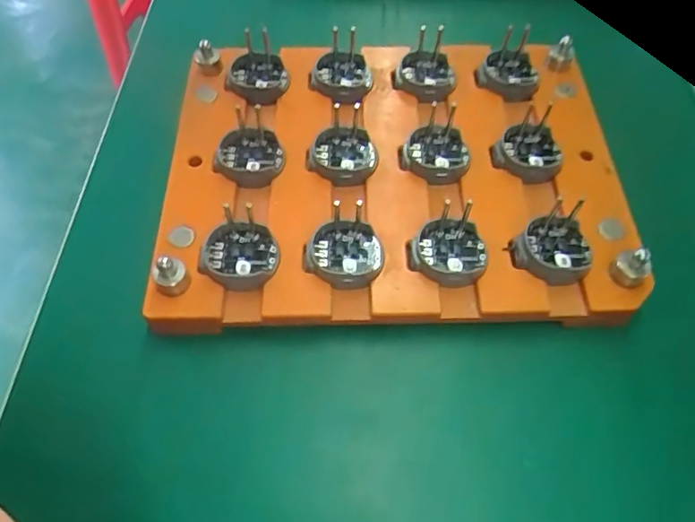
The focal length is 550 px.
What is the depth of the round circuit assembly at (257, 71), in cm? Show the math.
Edges: (264, 27), (264, 106)
True span ≈ 3.6 cm
Apparent span = 106 − 27 = 79 px
Distance = focal length × true span / apparent span = 550 × 3.6 / 79 = 25.1 cm
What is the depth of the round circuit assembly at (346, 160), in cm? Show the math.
Edges: (307, 156), (378, 156)
True span ≈ 3.0 cm
Apparent span = 378 − 307 = 71 px
Distance = focal length × true span / apparent span = 550 × 3.0 / 71 = 23.2 cm
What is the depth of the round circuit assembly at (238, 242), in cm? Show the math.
Edges: (248, 203), (247, 291)
True span ≈ 3.3 cm
Apparent span = √((248 − 247)² + (291 − 203)²) = 88 px
Distance = focal length × true span / apparent span = 550 × 3.3 / 88 = 20.6 cm
